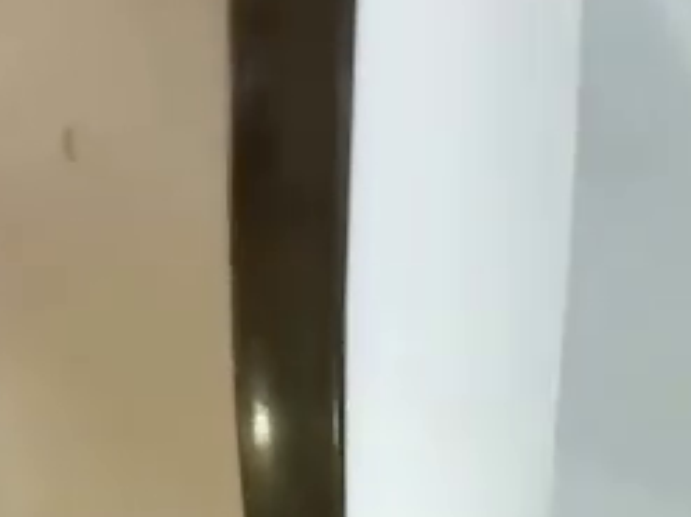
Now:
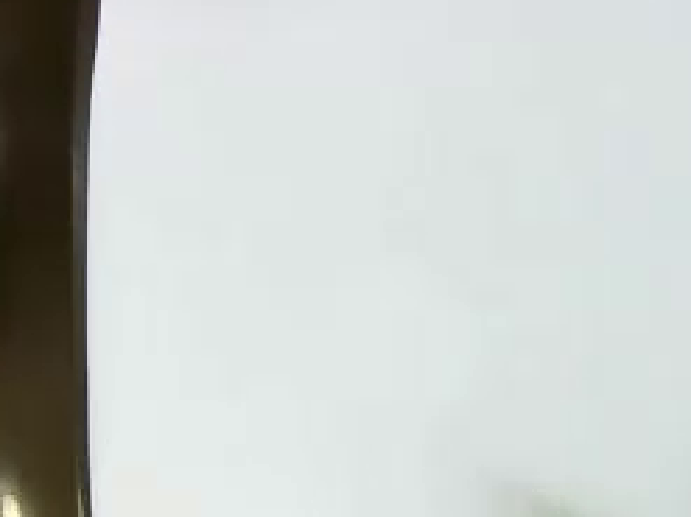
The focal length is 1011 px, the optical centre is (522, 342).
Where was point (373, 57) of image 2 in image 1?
out of view
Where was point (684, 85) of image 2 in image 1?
out of view
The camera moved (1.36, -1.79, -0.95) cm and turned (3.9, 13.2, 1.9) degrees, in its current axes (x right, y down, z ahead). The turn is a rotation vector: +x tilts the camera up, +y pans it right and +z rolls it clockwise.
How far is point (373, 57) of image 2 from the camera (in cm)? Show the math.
In image 1: out of view, so can't triangulate
Depth by eye ≈ 20.8 cm
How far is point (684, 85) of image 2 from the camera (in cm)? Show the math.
In image 1: out of view, so can't triangulate
Depth by eye ≈ 17.5 cm
